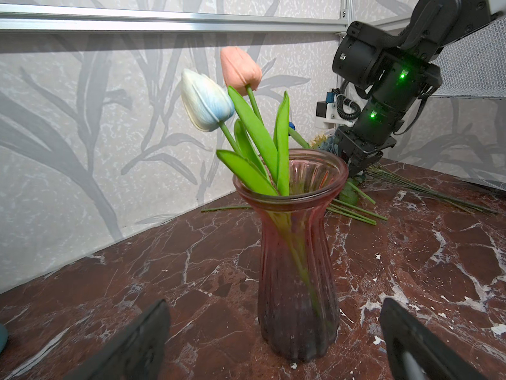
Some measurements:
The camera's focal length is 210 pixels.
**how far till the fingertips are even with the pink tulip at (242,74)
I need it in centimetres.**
14.4 cm

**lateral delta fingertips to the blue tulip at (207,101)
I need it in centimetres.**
5.0 cm left

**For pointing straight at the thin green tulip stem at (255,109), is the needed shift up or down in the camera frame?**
up

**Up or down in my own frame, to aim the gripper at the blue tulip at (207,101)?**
up

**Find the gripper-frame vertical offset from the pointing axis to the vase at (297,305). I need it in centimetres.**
10.8 cm down

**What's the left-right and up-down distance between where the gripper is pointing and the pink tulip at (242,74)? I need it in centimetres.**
2.7 cm left, 8.8 cm up

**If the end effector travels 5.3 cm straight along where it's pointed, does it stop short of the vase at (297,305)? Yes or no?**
yes

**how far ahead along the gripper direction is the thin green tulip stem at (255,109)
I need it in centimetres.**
14.7 cm

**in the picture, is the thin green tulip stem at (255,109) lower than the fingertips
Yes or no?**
no

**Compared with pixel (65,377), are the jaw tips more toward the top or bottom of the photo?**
top

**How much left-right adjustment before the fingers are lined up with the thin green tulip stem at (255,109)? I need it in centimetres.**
1.8 cm left

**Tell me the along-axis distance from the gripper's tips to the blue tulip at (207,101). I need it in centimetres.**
10.5 cm

